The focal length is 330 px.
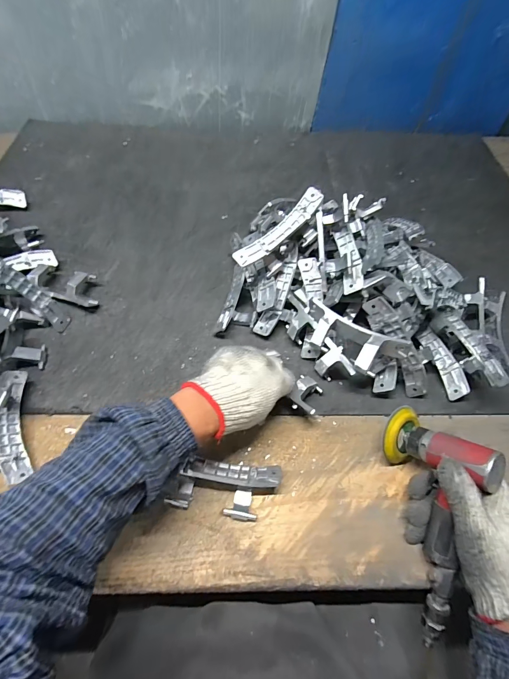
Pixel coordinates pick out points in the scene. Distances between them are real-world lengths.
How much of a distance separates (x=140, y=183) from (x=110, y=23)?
352mm

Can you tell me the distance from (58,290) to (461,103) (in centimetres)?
111.1

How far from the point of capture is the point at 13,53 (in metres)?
0.77

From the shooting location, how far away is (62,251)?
62.6cm

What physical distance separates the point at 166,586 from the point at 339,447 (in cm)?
25.9

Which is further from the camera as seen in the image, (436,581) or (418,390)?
(418,390)

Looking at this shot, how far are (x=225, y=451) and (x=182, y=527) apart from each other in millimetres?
99

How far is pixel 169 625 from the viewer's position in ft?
1.26

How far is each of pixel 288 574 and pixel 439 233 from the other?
0.70 m

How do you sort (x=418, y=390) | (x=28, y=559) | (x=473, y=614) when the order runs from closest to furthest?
(x=28, y=559) → (x=473, y=614) → (x=418, y=390)

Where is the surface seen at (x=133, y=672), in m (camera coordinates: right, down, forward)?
(-0.131, 0.361, 0.356)

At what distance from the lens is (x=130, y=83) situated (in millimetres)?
834

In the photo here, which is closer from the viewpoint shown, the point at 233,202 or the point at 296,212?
the point at 296,212

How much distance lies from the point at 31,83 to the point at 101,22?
0.797ft

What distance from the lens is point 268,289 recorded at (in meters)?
0.51

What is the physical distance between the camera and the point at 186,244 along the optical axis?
2.116ft

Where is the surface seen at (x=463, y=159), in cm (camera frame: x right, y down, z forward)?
(54.3, -46.6, 85.1)

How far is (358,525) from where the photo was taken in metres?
0.39

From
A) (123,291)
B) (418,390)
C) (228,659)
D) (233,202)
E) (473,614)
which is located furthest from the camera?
(233,202)

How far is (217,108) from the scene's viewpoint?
2.905 ft

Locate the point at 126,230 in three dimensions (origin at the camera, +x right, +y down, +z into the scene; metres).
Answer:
(-0.260, -0.222, 0.667)

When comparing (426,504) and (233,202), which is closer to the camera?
(426,504)

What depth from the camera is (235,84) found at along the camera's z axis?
2.779ft
